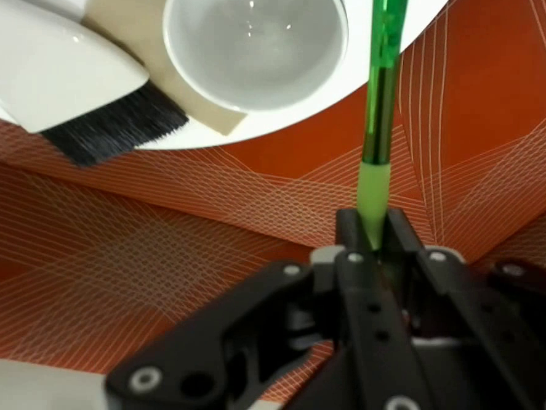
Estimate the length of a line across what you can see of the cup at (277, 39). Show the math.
True size ≈ 12.3 cm
Edge pixels: (164, 39), (347, 39)
Apparent size = 347 - 164 = 183 px
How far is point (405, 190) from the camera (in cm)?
97.8
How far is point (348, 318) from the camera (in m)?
0.10
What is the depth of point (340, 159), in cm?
90.2
